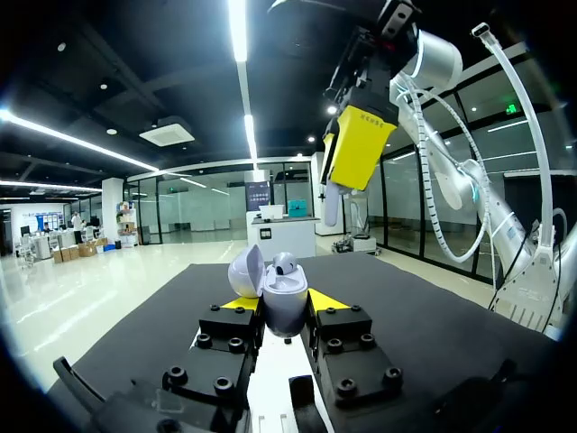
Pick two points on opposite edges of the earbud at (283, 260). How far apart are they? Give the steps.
Real span ≈ 1.4 cm
Endpoints: (279, 253), (290, 273)
Apparent span = √((290 − 279)² + (273 − 253)²) = 23 px
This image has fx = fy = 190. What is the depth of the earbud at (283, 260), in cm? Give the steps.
Depth = focal length × real span ÷ apparent span = 190 × 1.4 ÷ 23 = 11.6 cm
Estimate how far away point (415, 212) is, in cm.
255.0
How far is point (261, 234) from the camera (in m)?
2.510
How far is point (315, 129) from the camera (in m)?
3.865
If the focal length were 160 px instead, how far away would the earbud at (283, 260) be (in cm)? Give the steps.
Depth = focal length × real span ÷ apparent span = 160 × 1.4 ÷ 23 = 9.7 cm
